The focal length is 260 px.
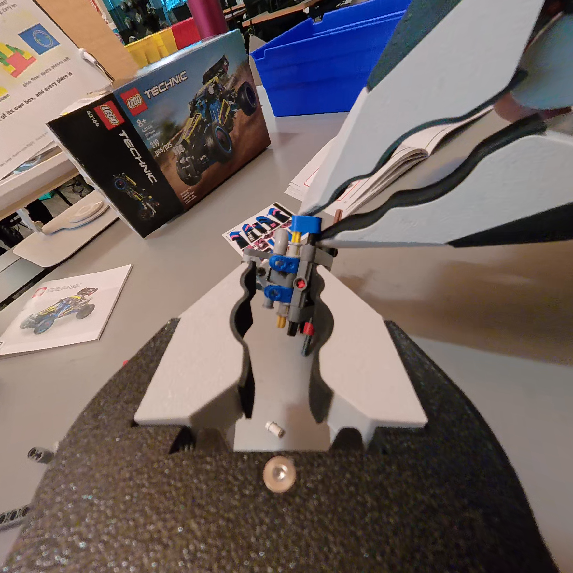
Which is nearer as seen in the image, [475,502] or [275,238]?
[475,502]

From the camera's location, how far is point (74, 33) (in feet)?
1.10

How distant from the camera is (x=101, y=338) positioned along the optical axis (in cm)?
24.7

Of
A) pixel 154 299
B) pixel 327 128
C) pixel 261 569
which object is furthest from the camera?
pixel 327 128

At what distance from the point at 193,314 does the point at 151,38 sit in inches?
85.08

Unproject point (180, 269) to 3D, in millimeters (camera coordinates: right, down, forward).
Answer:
(-117, -18, 287)

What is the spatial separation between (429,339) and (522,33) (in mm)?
146

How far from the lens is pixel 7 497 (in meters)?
0.17

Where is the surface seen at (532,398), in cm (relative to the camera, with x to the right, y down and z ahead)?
(12.9, 5.9, 13.9)

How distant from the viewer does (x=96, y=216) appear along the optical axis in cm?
42.2

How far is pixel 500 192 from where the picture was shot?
88mm

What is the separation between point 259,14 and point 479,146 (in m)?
3.95

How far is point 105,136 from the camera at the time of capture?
0.907 feet

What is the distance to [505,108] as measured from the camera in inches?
4.58

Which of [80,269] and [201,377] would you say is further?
[80,269]

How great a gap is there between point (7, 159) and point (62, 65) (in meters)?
0.14

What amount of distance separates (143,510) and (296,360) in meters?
0.15

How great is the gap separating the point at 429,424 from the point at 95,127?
0.36 meters

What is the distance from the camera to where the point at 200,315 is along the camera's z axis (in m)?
0.10

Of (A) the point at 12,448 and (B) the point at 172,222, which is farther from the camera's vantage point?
(B) the point at 172,222

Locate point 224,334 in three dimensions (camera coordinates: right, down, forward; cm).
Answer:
(-2.1, 1.7, 8.7)

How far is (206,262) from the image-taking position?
0.28 meters

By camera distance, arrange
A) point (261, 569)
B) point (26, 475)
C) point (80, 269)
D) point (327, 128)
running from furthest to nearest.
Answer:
point (327, 128), point (80, 269), point (26, 475), point (261, 569)
